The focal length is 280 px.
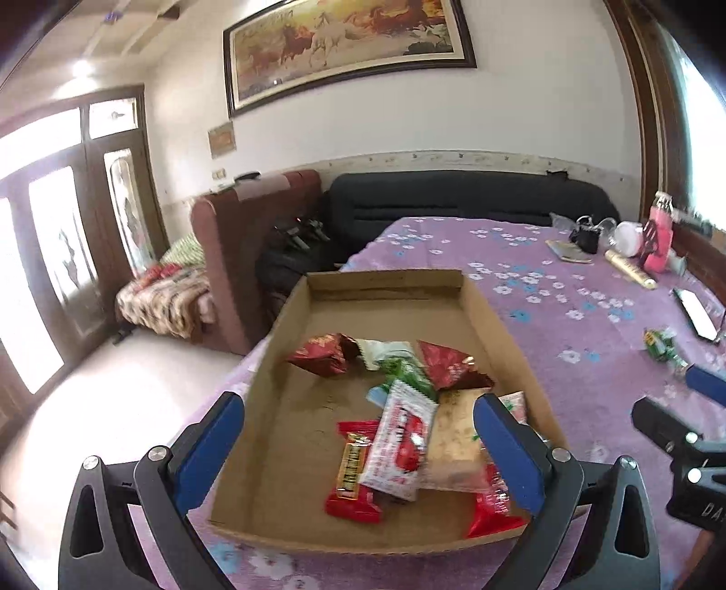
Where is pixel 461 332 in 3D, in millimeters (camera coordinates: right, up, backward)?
(110, -21, -282)

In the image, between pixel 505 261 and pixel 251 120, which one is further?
pixel 251 120

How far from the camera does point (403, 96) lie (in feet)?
4.455

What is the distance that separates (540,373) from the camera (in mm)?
220

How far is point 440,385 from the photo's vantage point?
0.180 m

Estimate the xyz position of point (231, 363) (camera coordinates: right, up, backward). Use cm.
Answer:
(-72.2, -28.4, -144.6)

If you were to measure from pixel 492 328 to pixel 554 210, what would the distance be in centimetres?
147.6

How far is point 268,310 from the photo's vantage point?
1453mm

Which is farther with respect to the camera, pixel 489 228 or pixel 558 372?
pixel 489 228

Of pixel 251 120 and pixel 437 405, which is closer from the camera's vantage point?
pixel 437 405

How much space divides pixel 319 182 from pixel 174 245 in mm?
1508

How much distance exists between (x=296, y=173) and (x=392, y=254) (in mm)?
1406

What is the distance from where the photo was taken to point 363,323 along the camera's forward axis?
0.311 metres

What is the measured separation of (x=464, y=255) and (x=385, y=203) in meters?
1.187

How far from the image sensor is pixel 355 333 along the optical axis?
11.65 inches

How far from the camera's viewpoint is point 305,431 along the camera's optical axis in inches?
7.57

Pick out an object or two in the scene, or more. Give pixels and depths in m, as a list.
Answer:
- gold label (354,468): 0.146 m
- white-and-red packet (399,449): 0.146 m

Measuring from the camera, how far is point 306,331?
303mm
